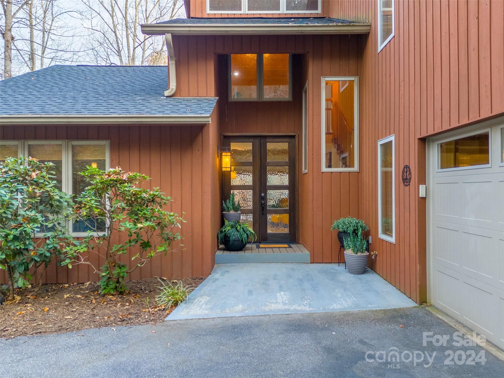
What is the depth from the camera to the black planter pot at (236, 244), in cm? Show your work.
Edge pixels: (223, 240), (247, 243)
Real size parallel to the image plane ≈ 39.5 cm
Apparent size = √((247 - 223)² + (243 - 240)²) = 24 px
Focal length ≈ 310 px
Depth = focal length × real size / apparent size = 310 × 39.5 / 24 = 510.2 cm
